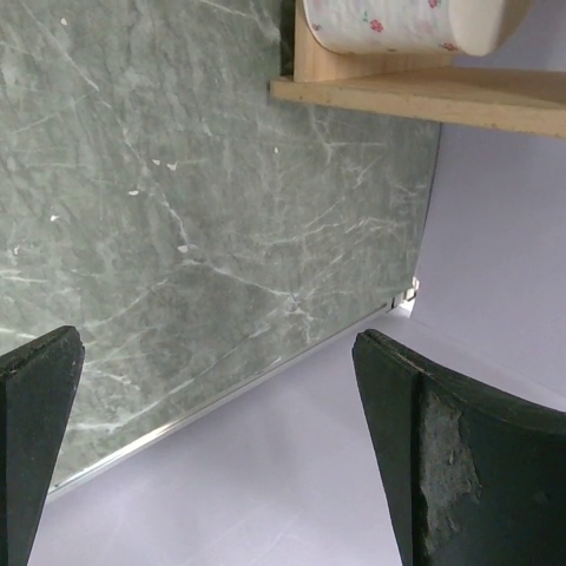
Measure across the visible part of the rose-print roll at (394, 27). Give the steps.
True size ≈ 13.4 cm
Edge pixels: (310, 27), (515, 27)
Apparent size = 515 - 310 = 205 px
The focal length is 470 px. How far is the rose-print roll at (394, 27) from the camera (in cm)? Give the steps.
Distance from the camera = focal length · true size / apparent size = 470 · 13.4 / 205 = 30.7 cm
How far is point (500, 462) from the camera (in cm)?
7.2
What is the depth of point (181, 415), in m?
0.519
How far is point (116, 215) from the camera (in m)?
0.379
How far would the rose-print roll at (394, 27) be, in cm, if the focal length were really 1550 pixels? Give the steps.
Distance from the camera = focal length · true size / apparent size = 1550 · 13.4 / 205 = 101.3 cm
